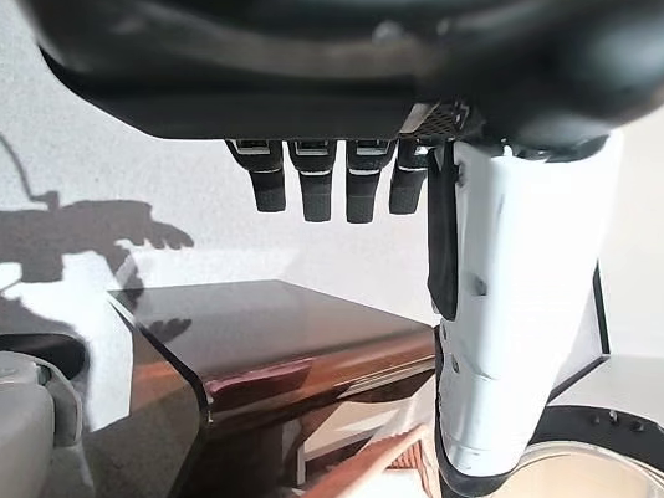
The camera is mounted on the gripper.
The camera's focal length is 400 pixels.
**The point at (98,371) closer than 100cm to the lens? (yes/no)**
yes

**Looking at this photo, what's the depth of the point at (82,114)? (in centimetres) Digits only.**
59.5

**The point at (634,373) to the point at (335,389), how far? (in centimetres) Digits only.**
165.7

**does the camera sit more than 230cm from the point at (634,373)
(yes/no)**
no

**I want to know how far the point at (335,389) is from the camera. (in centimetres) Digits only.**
37.4

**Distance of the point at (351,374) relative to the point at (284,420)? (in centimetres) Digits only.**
7.8

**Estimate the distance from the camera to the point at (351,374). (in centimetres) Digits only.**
38.8

